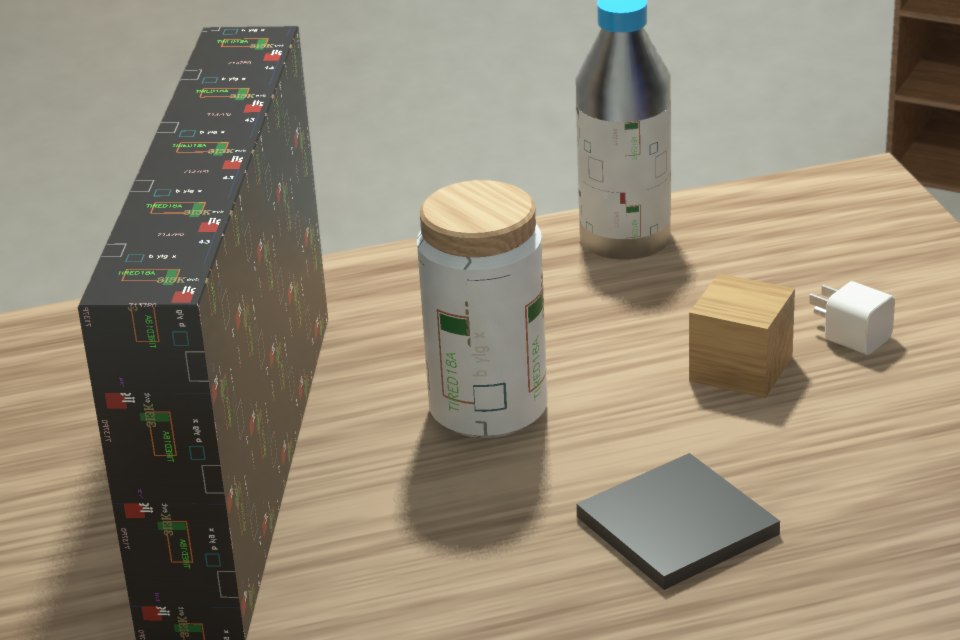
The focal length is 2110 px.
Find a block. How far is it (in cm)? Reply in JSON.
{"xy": [741, 335], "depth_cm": 118.7}
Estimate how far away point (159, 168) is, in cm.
105.1
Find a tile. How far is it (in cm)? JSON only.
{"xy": [677, 520], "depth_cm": 109.4}
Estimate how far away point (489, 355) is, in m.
1.145
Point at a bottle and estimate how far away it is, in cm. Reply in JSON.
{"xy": [624, 137], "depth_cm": 129.5}
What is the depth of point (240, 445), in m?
1.029
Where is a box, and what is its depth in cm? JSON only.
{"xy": [209, 334], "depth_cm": 96.0}
